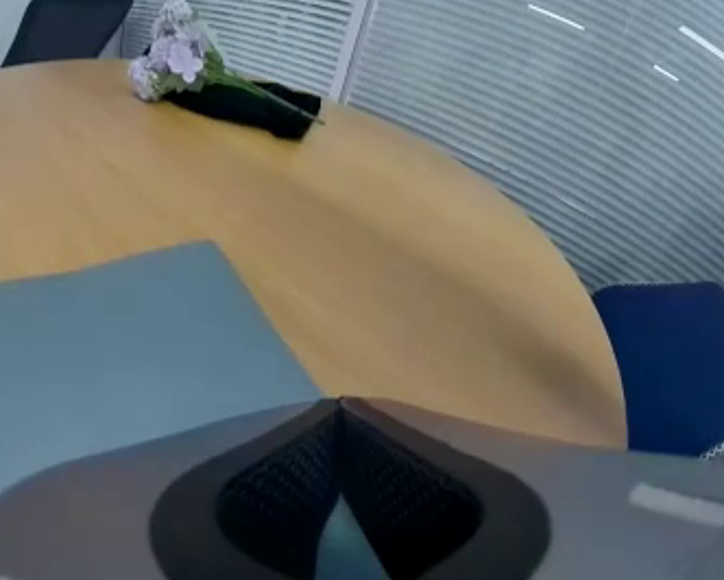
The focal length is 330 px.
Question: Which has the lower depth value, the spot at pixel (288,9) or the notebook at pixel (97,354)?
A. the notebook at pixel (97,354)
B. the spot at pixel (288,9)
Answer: A.

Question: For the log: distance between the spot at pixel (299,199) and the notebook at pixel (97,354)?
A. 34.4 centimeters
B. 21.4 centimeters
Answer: B.

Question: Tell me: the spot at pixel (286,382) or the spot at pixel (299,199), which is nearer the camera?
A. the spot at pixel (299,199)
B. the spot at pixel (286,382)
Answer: B.

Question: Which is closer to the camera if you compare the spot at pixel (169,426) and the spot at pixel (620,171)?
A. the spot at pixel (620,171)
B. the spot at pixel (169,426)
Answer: B.

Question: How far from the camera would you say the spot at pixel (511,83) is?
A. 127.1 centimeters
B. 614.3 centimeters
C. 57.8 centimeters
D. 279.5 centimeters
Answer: C.

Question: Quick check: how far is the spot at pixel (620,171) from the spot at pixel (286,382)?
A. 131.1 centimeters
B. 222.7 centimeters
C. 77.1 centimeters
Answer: C.

